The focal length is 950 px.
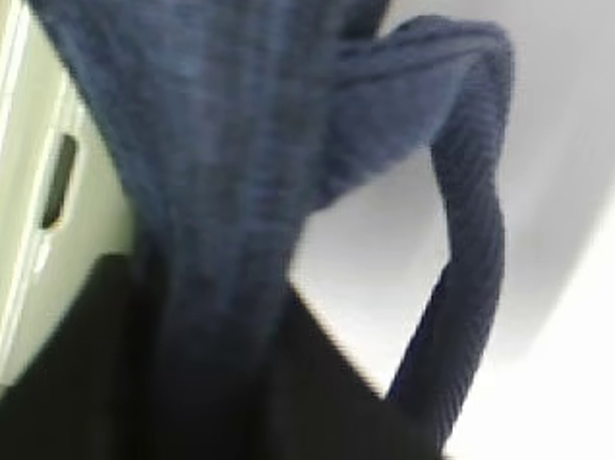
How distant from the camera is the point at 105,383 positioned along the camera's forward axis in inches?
3.41

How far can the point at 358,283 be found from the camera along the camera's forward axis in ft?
0.832

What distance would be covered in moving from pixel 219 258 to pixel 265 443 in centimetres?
2.0

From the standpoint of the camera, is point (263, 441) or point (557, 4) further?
point (557, 4)

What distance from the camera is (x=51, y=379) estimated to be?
3.41 inches

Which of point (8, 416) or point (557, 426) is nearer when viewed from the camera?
point (8, 416)

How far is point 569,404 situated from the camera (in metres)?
0.253

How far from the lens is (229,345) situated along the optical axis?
96 mm

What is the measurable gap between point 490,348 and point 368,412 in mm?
172

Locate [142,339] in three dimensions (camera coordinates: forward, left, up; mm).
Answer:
(99, 17, -11)

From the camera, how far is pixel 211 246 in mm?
94

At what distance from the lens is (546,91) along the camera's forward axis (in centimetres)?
22.6

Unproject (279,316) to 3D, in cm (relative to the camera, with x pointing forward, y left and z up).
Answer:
(9.8, 0.3, -0.9)

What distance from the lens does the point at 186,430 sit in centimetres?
9.8

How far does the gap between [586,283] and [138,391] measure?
6.38 inches

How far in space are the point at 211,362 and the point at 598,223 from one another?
157mm

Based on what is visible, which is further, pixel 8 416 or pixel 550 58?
pixel 550 58

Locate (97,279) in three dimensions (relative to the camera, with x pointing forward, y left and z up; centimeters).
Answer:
(10.7, 2.4, -0.6)

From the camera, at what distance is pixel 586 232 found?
23.5 centimetres

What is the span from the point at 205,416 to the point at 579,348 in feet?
0.546

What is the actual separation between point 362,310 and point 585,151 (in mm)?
69
